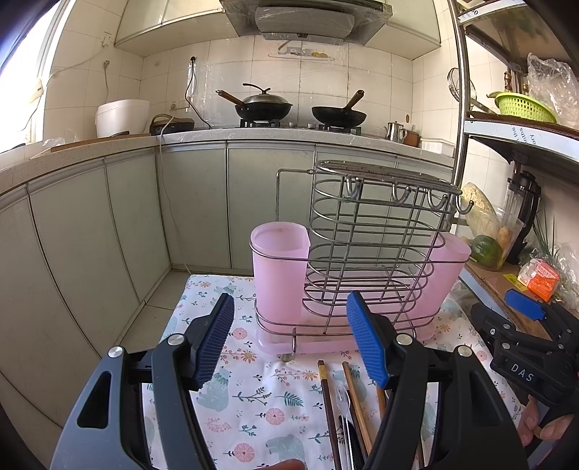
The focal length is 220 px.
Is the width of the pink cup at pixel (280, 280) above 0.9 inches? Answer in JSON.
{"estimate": true}

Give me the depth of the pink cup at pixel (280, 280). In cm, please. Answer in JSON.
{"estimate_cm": 21.7}

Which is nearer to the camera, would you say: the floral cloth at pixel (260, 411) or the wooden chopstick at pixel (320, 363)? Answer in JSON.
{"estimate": "floral cloth"}

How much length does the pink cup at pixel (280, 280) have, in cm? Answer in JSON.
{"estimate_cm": 11.7}

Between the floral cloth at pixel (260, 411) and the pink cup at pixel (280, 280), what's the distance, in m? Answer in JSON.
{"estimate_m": 0.157}

